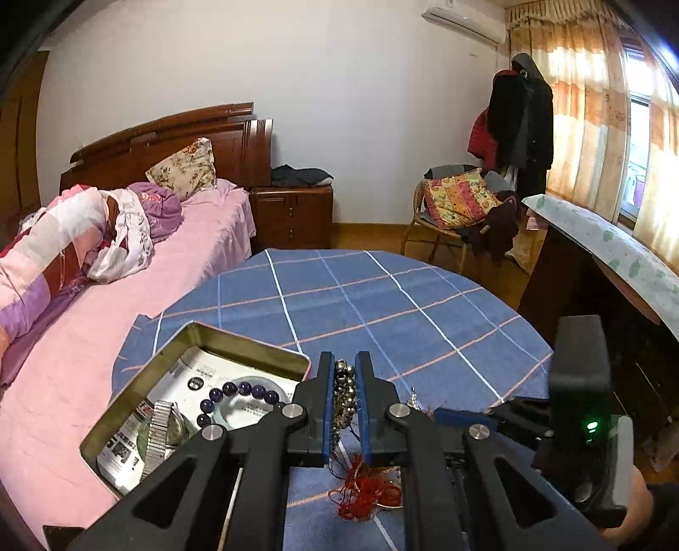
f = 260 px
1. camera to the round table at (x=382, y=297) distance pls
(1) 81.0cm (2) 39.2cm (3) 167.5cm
2
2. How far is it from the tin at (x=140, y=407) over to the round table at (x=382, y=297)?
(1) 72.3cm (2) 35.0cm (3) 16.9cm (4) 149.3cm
2
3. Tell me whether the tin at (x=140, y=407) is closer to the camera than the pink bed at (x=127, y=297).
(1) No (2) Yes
2
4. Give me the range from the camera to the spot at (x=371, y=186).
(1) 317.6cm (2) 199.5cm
2
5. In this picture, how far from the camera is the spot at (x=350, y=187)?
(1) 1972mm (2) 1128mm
1
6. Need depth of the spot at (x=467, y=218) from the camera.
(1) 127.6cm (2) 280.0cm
1
